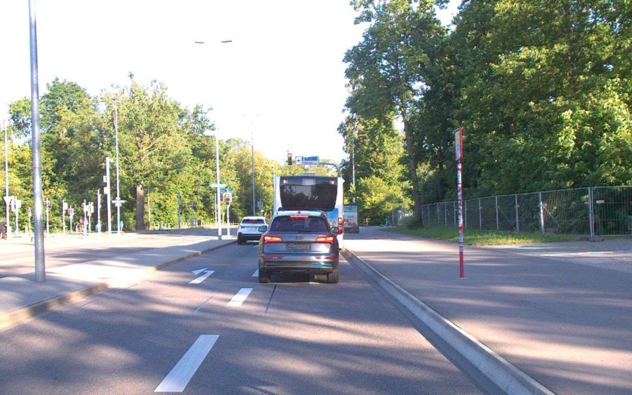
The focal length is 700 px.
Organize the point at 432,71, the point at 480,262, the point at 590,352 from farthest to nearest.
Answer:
the point at 432,71, the point at 480,262, the point at 590,352

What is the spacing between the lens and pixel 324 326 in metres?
9.81

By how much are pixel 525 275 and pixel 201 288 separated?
274 inches

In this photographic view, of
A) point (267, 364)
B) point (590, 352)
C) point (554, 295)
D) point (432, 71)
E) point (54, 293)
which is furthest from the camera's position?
point (432, 71)

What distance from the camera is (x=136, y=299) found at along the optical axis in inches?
512

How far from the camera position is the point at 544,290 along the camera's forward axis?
12094mm

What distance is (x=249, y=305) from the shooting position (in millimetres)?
12115

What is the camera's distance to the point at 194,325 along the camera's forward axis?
9889mm

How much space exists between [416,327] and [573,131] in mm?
23253

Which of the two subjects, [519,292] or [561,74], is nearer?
[519,292]

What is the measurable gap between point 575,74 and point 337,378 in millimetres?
31299

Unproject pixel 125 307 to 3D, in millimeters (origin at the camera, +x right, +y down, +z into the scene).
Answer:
(-3278, 1791, 11914)

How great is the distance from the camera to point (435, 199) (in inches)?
2607

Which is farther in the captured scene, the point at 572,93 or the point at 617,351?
the point at 572,93

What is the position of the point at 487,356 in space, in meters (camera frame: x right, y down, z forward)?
(1.79, 1.59, 7.26)

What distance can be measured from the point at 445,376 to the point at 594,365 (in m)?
1.39

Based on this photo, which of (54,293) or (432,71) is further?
(432,71)

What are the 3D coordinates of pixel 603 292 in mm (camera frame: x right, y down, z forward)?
(4680, 1476, 11361)

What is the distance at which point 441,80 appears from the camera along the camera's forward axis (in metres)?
53.6

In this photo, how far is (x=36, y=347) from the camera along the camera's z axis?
8111mm

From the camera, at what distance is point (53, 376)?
6.70 meters

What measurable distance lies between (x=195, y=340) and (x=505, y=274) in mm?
8531

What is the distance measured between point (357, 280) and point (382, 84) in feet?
128
